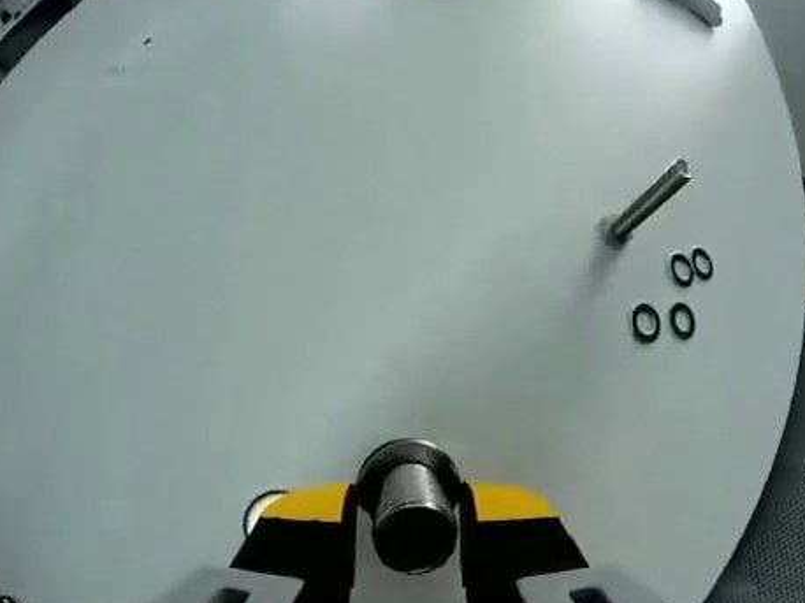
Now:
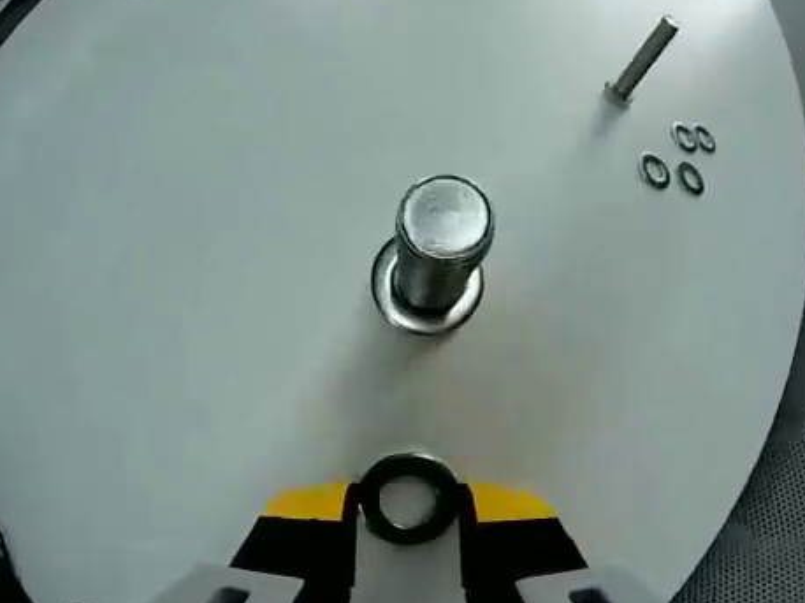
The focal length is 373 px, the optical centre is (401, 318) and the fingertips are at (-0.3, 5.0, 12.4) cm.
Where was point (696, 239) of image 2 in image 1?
[687, 379]
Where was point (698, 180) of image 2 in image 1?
[690, 320]
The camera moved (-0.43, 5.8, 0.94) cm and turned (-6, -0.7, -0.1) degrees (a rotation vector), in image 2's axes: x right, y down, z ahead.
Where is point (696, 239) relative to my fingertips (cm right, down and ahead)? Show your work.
Match in image 1: (687, 379)
Lens distortion: too large to triangulate
Depth ~ 13.5 cm
Right of the camera ~ 14.3 cm
Down from the camera ~ -3.8 cm
From the fingertips = (right, down, depth) - fingertips = (14.3, -3.8, 13.5) - (-0.3, 5.0, 12.4) = (14.6, -8.8, 1.1) cm
Would closing now pinch that exact spot? no
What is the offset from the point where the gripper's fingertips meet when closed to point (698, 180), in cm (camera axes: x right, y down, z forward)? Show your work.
Match in image 1: (690, 320)
Lens distortion: too large to triangulate
Depth ~ 14.0 cm
Right of the camera ~ 15.8 cm
Down from the camera ~ -7.3 cm
From the fingertips = (right, down, depth) - fingertips = (15.8, -7.3, 14.0) - (-0.3, 5.0, 12.4) = (16.1, -12.3, 1.6) cm
Would closing now pinch that exact spot? no
